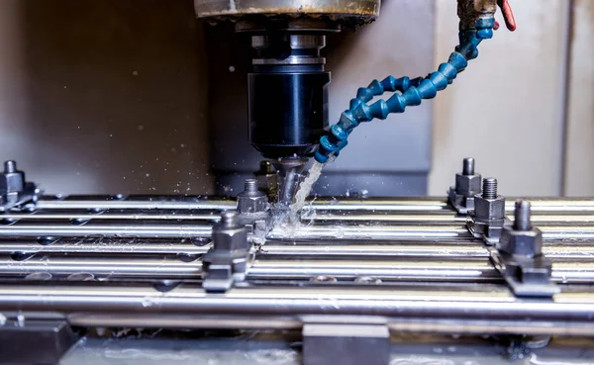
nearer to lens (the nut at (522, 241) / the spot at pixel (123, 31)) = nut at (522, 241)
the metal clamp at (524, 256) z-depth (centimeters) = 69.7
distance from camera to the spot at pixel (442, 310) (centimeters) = 65.9
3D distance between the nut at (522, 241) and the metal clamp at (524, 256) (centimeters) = 1.1
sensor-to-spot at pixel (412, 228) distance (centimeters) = 81.1
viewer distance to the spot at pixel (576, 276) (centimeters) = 70.8
